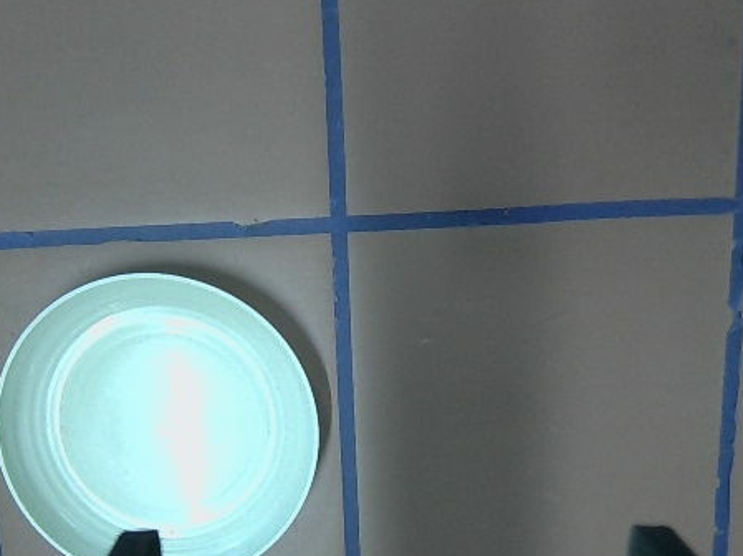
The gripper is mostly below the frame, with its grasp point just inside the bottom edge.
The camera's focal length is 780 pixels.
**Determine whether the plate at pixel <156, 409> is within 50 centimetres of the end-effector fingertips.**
yes

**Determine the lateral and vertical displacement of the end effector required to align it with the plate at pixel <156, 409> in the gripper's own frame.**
left 13.1 centimetres / down 5.8 centimetres

